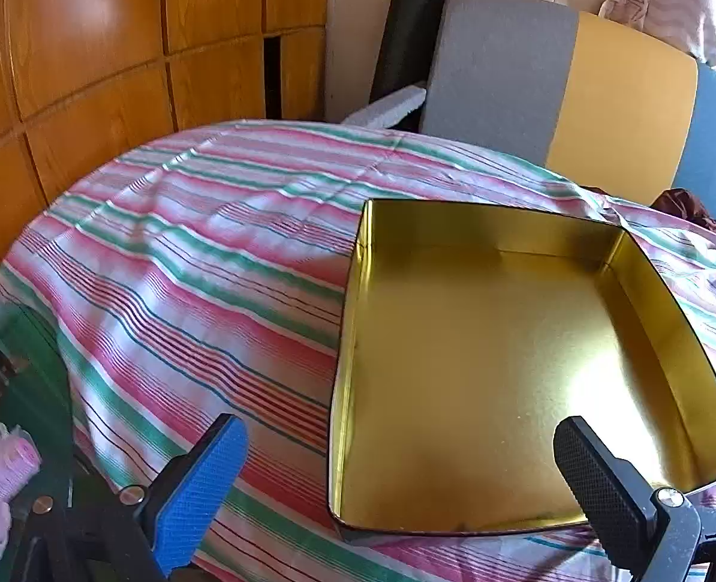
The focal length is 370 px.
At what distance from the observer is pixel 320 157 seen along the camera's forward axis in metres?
0.517

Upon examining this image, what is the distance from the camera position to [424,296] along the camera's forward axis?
0.995 ft

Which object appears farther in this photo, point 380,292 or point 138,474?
point 380,292

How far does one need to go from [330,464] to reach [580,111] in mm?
1019

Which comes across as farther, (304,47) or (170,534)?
(304,47)

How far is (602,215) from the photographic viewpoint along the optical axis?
40.4 centimetres

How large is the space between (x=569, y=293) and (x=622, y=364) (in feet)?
0.291

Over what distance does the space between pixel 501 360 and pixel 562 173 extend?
0.848 metres

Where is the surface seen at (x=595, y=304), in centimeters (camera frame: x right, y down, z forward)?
(22.4, 1.1, 29.7)

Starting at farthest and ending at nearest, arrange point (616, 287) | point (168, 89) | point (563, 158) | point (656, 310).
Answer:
point (563, 158), point (168, 89), point (616, 287), point (656, 310)

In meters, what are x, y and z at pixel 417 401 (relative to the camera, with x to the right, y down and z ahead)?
(0.038, 0.073, 0.233)

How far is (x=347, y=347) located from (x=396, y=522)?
0.108 m

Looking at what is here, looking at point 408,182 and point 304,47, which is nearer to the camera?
point 408,182

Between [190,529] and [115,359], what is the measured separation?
239mm

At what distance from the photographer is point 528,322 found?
282mm

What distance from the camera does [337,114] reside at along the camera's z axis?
1.393m

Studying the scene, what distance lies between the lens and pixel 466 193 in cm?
44.1

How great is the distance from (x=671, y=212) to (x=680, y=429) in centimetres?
58.7

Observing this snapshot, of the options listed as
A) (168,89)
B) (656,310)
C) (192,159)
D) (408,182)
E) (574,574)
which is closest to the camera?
(574,574)

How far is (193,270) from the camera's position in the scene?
337mm

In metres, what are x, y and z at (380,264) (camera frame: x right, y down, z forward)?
(0.020, -0.024, 0.333)

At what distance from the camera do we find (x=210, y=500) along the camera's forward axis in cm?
8.3

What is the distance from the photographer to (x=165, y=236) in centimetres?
36.6
